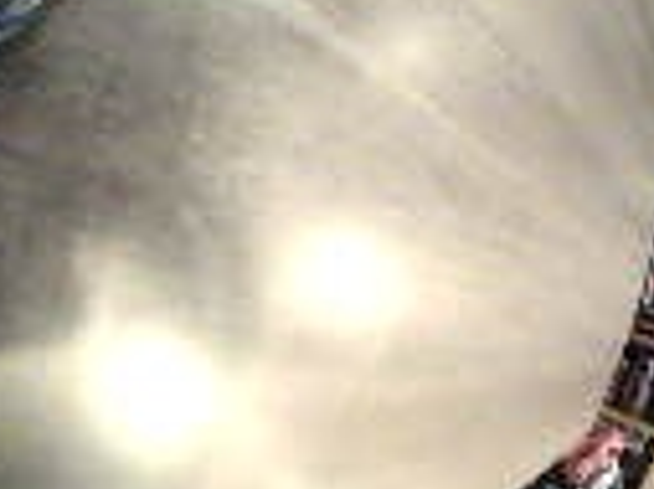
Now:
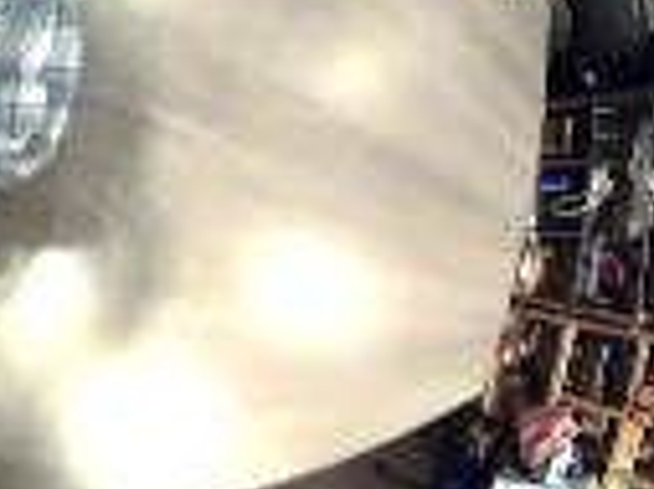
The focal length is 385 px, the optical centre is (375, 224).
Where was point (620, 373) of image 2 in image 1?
out of view
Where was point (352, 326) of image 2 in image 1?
[509, 371]
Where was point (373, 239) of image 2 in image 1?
[547, 253]
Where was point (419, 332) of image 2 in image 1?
[562, 369]
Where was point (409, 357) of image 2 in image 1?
[547, 400]
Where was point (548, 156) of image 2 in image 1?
hidden
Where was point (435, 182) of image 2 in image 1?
[603, 180]
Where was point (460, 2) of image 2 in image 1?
out of view
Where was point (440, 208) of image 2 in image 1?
[603, 214]
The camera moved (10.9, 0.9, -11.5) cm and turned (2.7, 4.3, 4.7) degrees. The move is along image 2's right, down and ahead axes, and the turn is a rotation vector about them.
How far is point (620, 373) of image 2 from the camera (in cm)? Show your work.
In image 1: out of view, so can't triangulate
Depth by eye ≈ 174.9 cm
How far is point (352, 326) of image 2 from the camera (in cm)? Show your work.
In image 1: (509, 371)
Lens distortion: too large to triangulate
Depth by eye ≈ 37.7 cm
